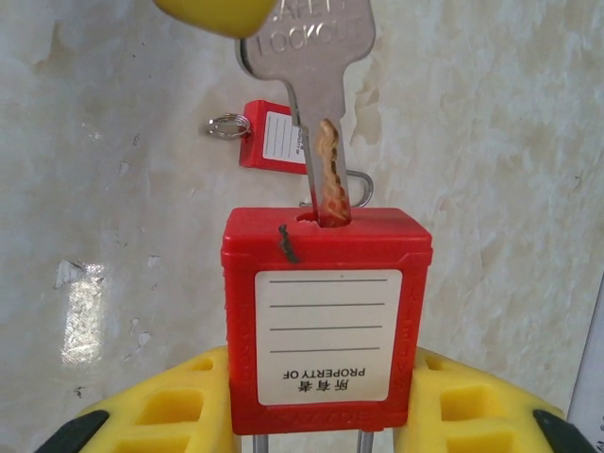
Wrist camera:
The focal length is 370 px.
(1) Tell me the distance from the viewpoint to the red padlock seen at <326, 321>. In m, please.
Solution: The camera sees the red padlock seen at <326, 321> at a depth of 0.069m.
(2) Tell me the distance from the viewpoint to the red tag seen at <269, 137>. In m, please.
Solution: Measured from the camera, the red tag seen at <269, 137> is 0.216m away.
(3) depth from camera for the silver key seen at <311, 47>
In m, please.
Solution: The depth at the silver key seen at <311, 47> is 0.061m.
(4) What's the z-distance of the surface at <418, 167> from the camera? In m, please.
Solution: The z-distance from the camera to the surface at <418, 167> is 0.302m.
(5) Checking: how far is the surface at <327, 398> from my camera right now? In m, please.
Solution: In this image, the depth of the surface at <327, 398> is roughly 0.068m.
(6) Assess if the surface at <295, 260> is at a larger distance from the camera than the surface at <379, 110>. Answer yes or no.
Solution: No.
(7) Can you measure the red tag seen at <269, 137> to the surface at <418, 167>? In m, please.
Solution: The estimated distance from the surface at <418, 167> to the red tag seen at <269, 137> is 0.143m.
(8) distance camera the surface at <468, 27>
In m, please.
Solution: Seen from the camera, the surface at <468, 27> lies at a depth of 0.304m.
